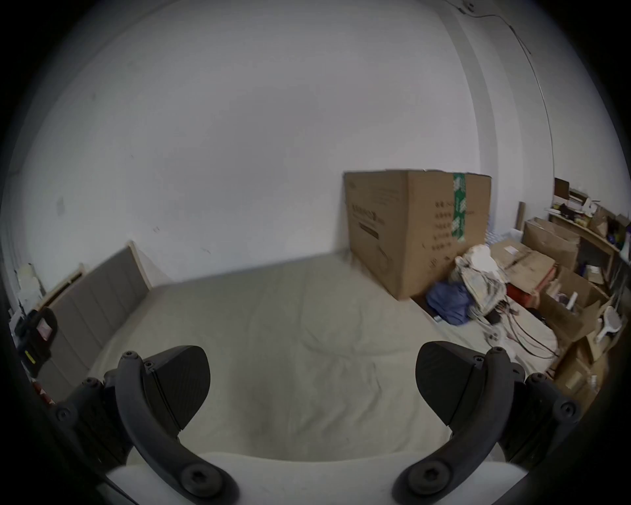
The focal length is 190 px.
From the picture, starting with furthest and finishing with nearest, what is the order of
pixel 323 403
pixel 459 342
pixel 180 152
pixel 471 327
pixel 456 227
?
pixel 180 152 > pixel 456 227 > pixel 471 327 > pixel 459 342 > pixel 323 403

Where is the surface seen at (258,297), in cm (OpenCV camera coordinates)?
(-26.5, 20.5, 83.1)

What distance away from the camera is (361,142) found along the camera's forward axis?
3.275 feet

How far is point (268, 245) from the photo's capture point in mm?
1135

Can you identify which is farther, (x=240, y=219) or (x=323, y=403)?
(x=240, y=219)

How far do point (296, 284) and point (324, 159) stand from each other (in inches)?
28.44

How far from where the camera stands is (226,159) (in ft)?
2.940

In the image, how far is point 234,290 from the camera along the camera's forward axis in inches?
35.60

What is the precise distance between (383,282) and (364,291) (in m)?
0.109

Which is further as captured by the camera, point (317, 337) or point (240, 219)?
point (240, 219)

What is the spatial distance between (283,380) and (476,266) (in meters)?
0.777

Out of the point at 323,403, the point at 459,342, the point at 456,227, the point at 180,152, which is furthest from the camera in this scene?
the point at 180,152

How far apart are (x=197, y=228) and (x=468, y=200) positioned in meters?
1.414

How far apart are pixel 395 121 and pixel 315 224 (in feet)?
2.933

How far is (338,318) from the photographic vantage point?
2.131 feet

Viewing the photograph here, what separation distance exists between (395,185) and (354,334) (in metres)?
0.518

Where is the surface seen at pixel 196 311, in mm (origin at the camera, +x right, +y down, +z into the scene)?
(-574, 280, 751)

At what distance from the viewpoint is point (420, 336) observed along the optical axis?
19.79 inches

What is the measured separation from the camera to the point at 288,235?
113.6 centimetres

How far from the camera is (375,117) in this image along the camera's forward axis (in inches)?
37.15

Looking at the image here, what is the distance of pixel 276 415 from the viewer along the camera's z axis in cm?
33.8

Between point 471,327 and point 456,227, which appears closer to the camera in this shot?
point 471,327

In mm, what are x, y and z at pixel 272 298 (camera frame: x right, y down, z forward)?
(-194, 204, 806)
